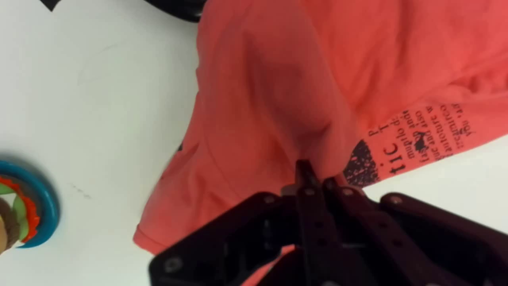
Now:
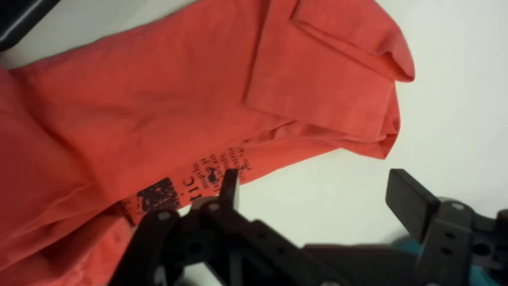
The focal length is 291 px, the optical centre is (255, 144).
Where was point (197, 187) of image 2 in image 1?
[400, 156]
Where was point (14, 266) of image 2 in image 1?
hidden
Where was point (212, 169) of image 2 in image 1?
[421, 134]
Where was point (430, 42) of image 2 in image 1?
out of view
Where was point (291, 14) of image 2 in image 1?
out of view
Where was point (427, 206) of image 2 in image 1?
on the gripper
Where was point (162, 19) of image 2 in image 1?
out of view
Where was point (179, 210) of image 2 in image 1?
[375, 185]
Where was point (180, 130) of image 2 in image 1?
[401, 80]
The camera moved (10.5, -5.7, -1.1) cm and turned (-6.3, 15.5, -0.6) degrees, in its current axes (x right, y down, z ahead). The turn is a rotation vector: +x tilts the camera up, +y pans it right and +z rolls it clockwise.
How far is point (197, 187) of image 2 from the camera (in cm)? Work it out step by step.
In image 1: (400, 156)
Lens distortion: small
Without the rotation = (400, 156) rotated by (6.3, -15.5, 0.6) degrees = (312, 125)
Parallax in x = 312 - 197 = 115 px
Pixels from centre = 312 - 255 = 57 px
Depth = (focal length * move right - pixels from centre * move ahead) / parallax = (291 * 10.5 - 57 * (-1.1)) / 115 = (3055.5 - (-62.7)) / 115 = 3118.2 / 115 = 27.1 cm
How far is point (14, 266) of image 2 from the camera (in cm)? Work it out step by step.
In image 1: hidden, so can't triangulate
Depth by eye: about 18.3 cm
